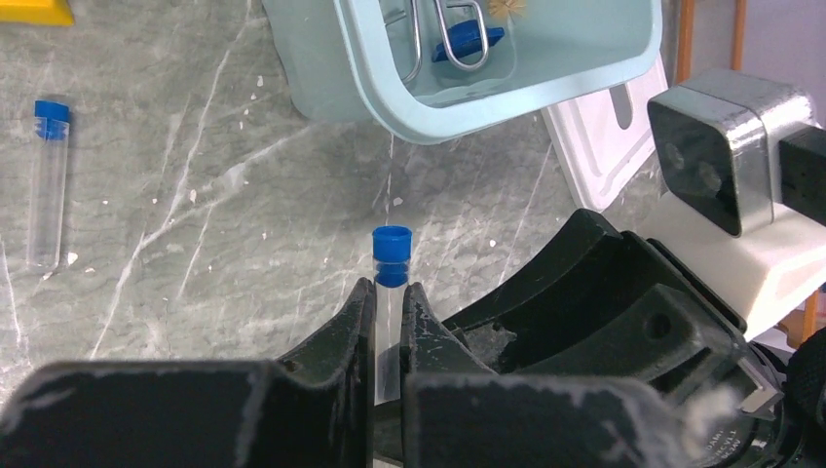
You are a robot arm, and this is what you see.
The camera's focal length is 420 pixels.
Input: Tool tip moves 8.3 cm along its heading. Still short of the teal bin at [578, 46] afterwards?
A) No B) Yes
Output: B
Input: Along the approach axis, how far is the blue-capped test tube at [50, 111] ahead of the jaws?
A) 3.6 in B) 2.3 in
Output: A
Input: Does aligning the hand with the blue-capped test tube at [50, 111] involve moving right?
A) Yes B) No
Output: B
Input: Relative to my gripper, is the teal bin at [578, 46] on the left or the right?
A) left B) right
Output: B
